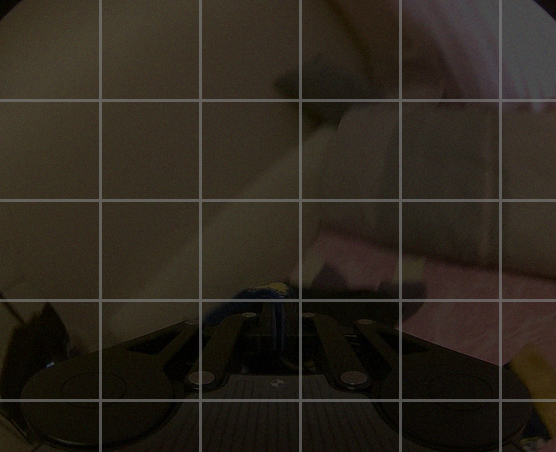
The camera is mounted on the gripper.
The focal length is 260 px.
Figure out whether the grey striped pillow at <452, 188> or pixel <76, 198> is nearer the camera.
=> The grey striped pillow at <452, 188>.
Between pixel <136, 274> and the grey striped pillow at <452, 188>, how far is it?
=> 94.1 centimeters.
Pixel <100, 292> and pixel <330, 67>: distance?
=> 138.4 centimeters.
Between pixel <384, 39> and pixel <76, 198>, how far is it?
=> 189.6 centimeters.
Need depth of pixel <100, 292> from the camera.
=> 73.8 centimeters.
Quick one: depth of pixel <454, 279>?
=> 48.7 centimeters.
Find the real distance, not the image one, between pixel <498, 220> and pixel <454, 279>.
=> 16.7 centimeters.
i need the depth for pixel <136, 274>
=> 79.8 centimeters.
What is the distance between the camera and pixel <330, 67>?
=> 108.4 centimeters.
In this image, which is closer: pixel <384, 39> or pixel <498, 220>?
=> Pixel <498, 220>.
